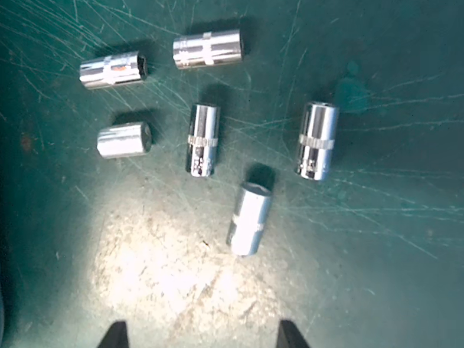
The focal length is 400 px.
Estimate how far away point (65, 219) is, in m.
0.183
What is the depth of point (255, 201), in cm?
15.1
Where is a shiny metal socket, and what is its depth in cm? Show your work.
Position in the image: (320, 117)
Endpoints: (311, 179), (321, 103)
Apparent span = √((321 − 311)² + (179 − 103)²) = 77 px
Real span ≈ 2.6 cm
Depth = focal length × real span ÷ apparent span = 400 × 2.6 ÷ 77 = 13.5 cm
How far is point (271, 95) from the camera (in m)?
0.155
